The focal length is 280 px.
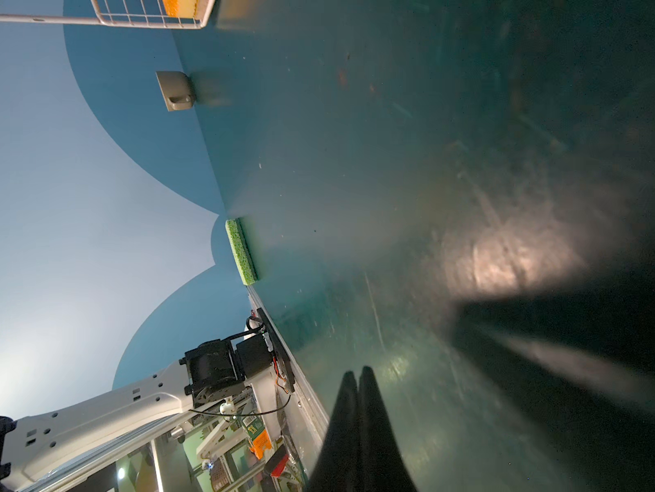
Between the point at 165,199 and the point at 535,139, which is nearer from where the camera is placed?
the point at 535,139

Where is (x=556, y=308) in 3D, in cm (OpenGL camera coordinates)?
(5.0, -1.3, -5.7)

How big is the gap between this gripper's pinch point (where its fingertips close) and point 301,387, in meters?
0.38

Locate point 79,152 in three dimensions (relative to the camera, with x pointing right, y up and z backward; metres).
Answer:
(-0.527, 0.189, -0.630)

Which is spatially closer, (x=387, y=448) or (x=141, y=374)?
(x=387, y=448)

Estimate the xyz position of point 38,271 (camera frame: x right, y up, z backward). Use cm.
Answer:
(-60.7, -4.7, -65.1)

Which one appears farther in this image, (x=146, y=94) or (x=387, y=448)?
(x=146, y=94)

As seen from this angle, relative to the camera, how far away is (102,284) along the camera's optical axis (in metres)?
0.70

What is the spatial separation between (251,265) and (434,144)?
0.48 meters

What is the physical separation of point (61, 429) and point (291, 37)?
52.4 cm

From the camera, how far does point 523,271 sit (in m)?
0.06

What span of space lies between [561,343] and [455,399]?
0.177 ft

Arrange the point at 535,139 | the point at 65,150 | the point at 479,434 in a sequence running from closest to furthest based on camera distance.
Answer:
the point at 535,139, the point at 479,434, the point at 65,150

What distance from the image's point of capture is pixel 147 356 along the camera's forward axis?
0.77m

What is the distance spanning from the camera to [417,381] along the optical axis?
12.2cm

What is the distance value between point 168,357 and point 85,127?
1.786 ft

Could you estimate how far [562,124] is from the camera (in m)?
0.04

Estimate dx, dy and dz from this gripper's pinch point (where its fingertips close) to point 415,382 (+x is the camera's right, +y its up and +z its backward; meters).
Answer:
(0.032, -0.013, -0.027)

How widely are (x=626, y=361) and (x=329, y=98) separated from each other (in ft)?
0.38

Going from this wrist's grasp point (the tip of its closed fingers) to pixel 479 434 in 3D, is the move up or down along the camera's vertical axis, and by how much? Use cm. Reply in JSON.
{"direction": "down", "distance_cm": 1.8}

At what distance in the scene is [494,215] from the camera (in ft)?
0.21

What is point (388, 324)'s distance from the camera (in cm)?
13.0

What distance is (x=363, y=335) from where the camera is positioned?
160 millimetres

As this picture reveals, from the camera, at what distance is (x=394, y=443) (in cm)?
6.6

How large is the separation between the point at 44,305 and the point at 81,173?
27.9cm

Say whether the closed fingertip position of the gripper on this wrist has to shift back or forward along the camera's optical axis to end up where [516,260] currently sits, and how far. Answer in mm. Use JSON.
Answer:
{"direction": "back", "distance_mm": 36}

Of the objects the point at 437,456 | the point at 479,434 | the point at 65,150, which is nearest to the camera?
the point at 479,434
